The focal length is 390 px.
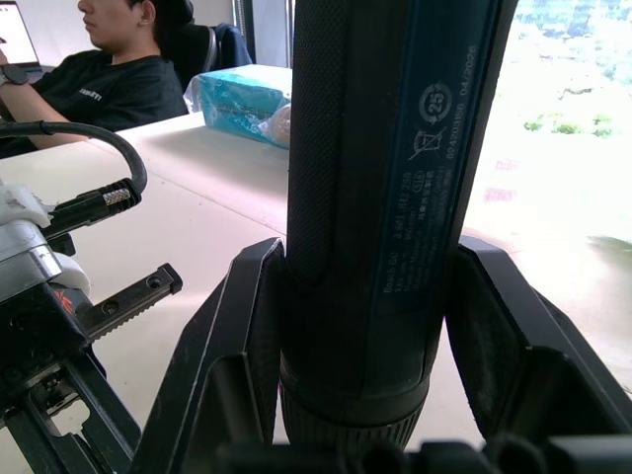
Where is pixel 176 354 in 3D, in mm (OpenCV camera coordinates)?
(-22, 19, 61)

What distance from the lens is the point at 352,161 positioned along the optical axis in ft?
0.205

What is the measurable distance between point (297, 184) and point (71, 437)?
0.123m

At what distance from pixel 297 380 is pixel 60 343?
3.25 inches

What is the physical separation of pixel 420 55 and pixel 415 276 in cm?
3.7

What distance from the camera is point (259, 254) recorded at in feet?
0.261

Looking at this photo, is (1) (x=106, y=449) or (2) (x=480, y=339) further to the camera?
(1) (x=106, y=449)

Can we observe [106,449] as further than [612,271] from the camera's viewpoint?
No

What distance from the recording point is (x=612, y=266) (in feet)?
1.092

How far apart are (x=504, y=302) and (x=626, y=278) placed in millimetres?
342

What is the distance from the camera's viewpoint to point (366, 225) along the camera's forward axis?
2.56 inches

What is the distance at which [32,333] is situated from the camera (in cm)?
11.7

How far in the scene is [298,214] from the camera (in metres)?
0.071

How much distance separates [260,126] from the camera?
61.4cm

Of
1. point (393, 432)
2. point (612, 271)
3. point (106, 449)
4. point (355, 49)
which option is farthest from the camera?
point (612, 271)

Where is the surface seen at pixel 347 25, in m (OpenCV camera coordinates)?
(0.005, -0.031, 0.057)

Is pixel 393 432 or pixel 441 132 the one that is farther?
pixel 393 432

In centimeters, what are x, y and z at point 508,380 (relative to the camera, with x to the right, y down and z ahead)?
(3.1, 2.3, 6.1)

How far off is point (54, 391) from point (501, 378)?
0.467 ft

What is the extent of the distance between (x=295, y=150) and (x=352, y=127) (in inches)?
0.47

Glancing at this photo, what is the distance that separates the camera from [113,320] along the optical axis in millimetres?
144

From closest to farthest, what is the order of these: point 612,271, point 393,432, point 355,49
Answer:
point 355,49 → point 393,432 → point 612,271

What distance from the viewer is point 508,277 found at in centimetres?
6.7
